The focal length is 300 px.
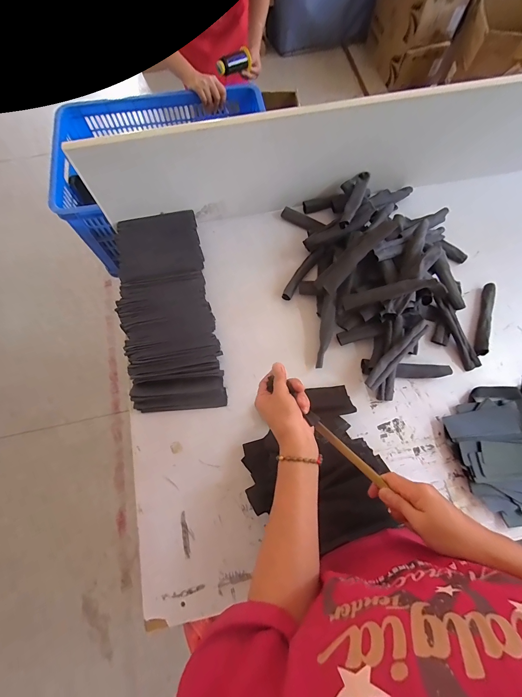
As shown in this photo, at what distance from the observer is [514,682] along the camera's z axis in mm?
182

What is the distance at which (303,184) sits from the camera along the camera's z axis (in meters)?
0.773

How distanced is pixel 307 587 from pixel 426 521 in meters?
0.158

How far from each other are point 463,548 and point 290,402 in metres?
0.254

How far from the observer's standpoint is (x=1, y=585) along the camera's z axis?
1401mm

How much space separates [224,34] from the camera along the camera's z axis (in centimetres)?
120.8

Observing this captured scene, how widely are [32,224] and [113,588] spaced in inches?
81.19

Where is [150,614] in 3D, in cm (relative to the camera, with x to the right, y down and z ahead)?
(-20.0, 48.1, 54.3)

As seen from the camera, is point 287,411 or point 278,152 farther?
point 278,152

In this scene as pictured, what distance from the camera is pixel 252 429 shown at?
65.4 centimetres

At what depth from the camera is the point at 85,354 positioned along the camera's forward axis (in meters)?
1.535

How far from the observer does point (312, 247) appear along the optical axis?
765 millimetres

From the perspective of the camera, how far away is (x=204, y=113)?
3.218 feet

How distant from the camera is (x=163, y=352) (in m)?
0.652

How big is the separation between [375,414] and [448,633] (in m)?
0.467

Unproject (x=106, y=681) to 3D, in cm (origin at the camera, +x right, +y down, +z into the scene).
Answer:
(-56.9, 122.0, 110.1)

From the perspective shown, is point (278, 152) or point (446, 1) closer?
point (278, 152)

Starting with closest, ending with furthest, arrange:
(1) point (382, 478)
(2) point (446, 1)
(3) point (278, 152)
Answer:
(1) point (382, 478), (3) point (278, 152), (2) point (446, 1)

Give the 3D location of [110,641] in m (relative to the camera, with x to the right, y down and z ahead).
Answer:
(-0.579, 1.123, 1.153)

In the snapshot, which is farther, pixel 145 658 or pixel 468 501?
pixel 145 658

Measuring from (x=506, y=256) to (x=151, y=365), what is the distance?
0.925m

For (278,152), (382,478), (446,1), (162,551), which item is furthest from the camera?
(446,1)

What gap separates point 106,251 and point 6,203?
62.26 inches
